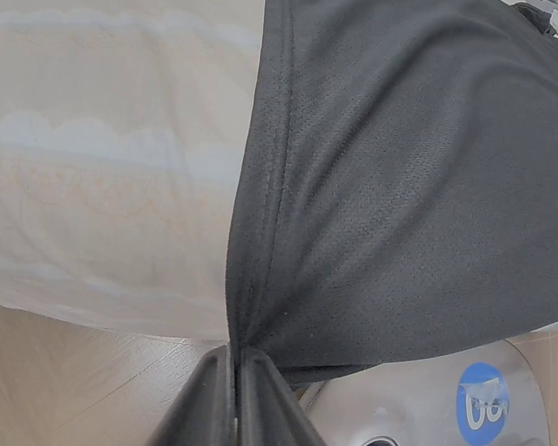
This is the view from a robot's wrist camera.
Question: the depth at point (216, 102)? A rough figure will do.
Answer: 4 inches.

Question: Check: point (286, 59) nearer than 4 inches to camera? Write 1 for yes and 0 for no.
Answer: 0

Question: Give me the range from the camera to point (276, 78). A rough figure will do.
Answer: 5 inches.

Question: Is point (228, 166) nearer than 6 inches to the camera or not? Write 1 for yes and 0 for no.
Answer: 1

